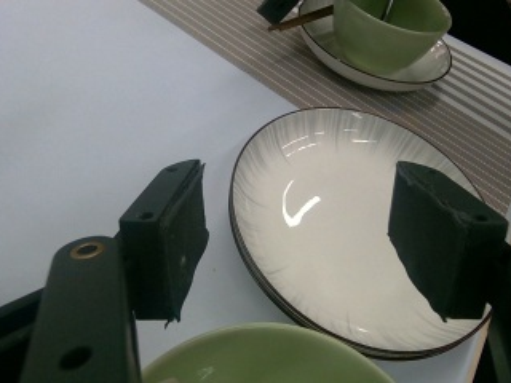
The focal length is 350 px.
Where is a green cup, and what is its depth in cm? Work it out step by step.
Location: (382, 43)
Edge pixels: (336, 37), (441, 37)
Size in the image = 441 - 336 = 105 px
True size ≈ 10.1 cm
Depth = focal length * true size / size in the image = 350 * 10.1 / 105 = 33.7 cm
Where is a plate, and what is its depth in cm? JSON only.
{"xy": [312, 177], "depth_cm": 26.1}
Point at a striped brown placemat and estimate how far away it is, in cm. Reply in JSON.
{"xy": [475, 114], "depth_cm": 38.5}
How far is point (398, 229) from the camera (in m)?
0.103
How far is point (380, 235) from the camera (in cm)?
24.6
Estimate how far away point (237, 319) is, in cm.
20.2
